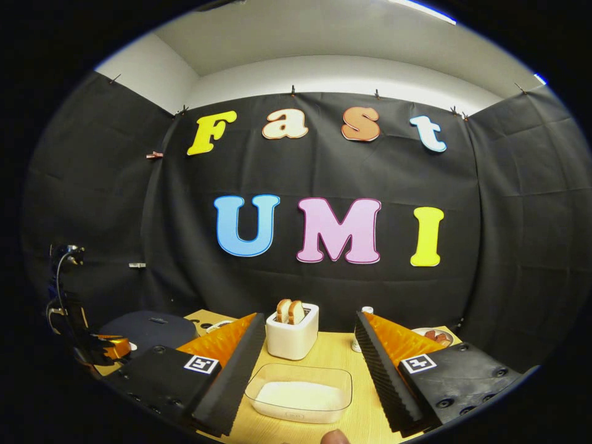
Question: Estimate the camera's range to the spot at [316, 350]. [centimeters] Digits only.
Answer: 55.5

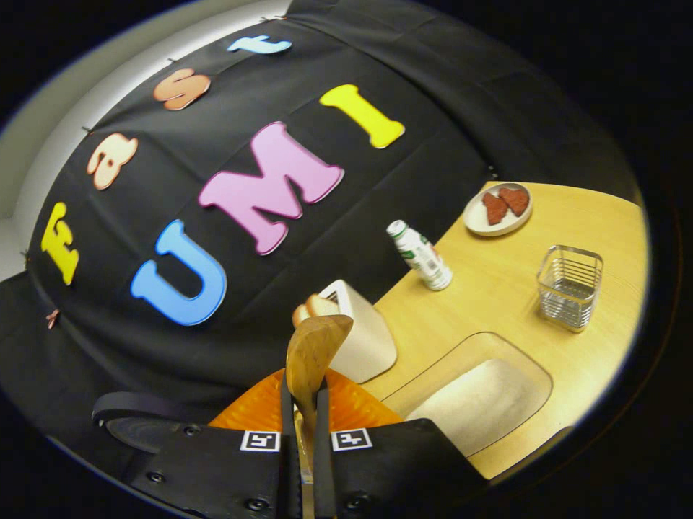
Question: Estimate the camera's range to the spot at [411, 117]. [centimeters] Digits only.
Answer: 68.8

